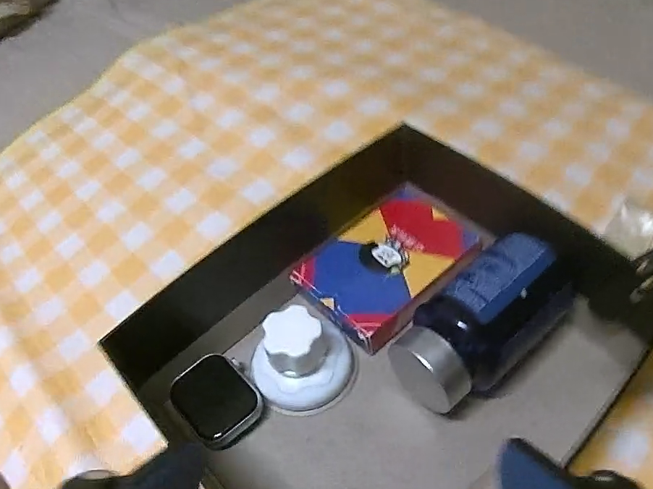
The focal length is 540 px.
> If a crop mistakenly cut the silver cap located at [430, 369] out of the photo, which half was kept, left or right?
left
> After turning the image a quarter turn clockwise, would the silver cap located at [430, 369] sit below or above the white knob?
below
